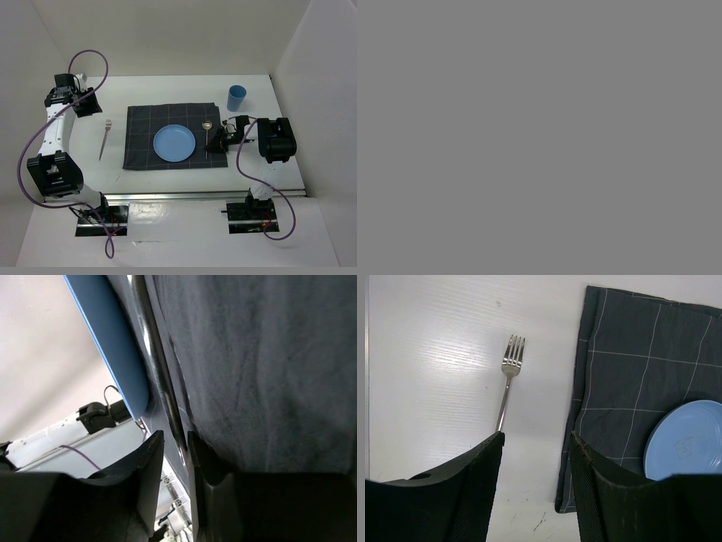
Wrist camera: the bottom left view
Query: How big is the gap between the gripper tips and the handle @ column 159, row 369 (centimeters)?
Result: 5.5
